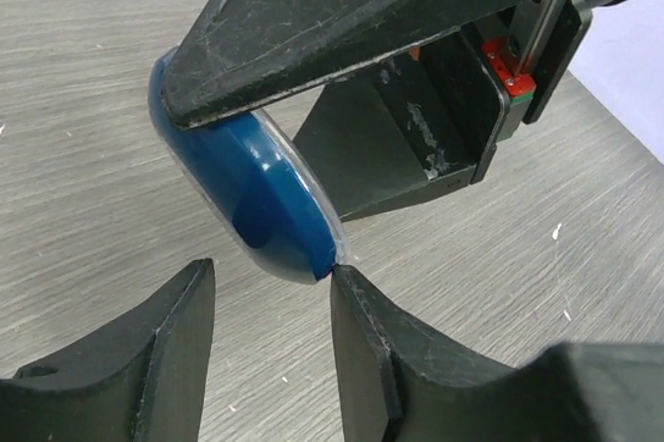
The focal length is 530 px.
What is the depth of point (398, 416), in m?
0.067
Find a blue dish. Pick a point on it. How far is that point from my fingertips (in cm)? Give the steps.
Where the fingertips would meet: at (267, 276), depth ≈ 14.9 cm
Blue dish: at (238, 158), depth ≈ 10.9 cm
Forward = object depth - fingertip depth = 10.9 - 14.9 = -4.0 cm
Right of the fingertips ≈ -0.5 cm
Down from the fingertips ≈ -2.9 cm
Total distance = √(forward² + right² + down²) = √((-4.0)² + (-0.5)² + (-2.9)²) = 5.0 cm
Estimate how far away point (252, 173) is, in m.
0.109
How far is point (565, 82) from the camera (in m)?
0.662
